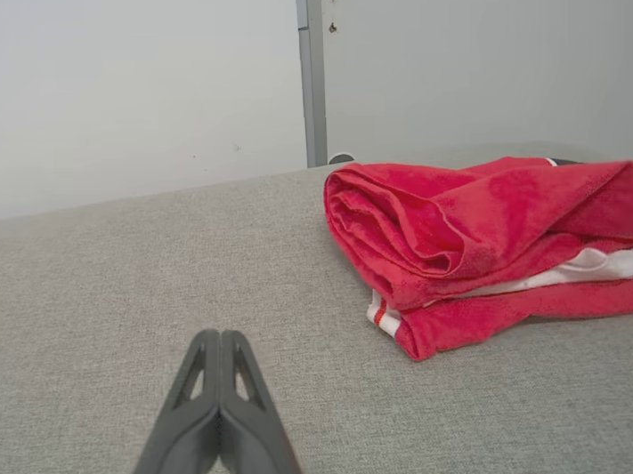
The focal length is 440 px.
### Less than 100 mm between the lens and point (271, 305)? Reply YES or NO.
NO

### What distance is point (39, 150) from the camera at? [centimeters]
56.4 cm.

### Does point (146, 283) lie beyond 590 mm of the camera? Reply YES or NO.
NO

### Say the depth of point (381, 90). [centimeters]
I'd estimate 71.4 cm.

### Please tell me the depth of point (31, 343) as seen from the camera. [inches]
9.0 in, roughly.

